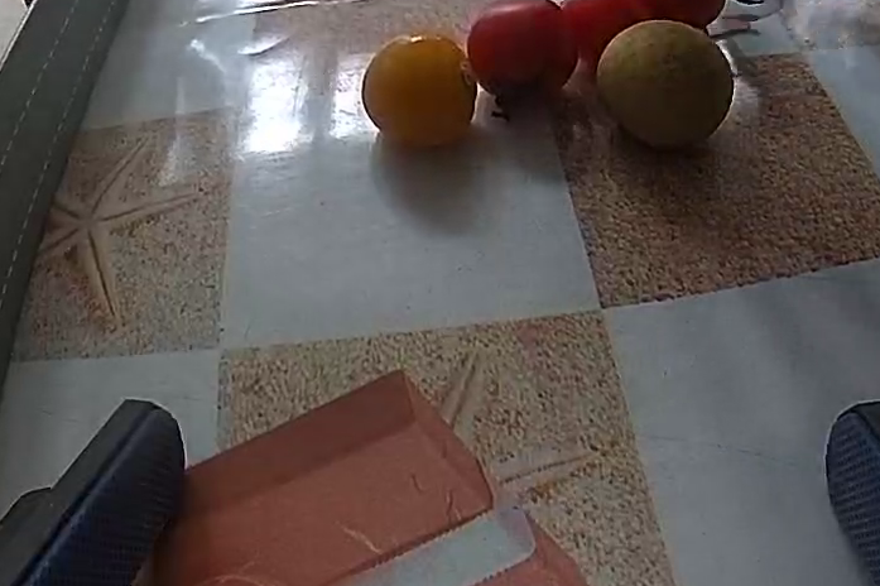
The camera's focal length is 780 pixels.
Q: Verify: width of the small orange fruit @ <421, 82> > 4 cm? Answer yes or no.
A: no
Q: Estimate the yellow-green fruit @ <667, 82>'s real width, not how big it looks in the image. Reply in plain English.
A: Roughly 2.6 cm.
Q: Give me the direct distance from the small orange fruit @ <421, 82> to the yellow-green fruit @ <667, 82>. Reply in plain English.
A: The distance is about 4.7 cm.
